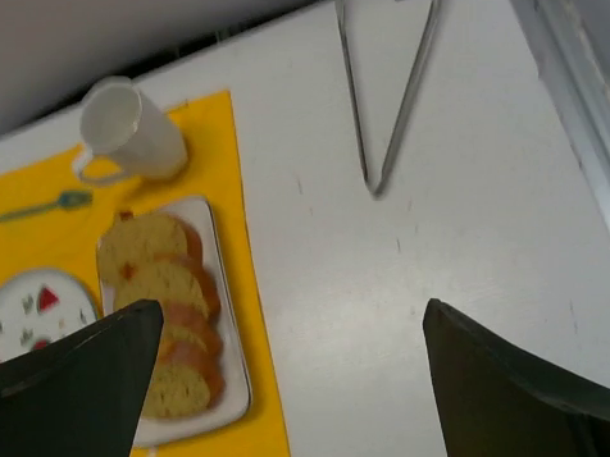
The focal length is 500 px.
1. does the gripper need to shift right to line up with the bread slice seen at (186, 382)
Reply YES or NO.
NO
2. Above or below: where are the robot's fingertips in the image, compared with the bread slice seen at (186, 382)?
above
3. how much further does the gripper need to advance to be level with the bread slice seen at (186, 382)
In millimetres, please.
around 132 millimetres
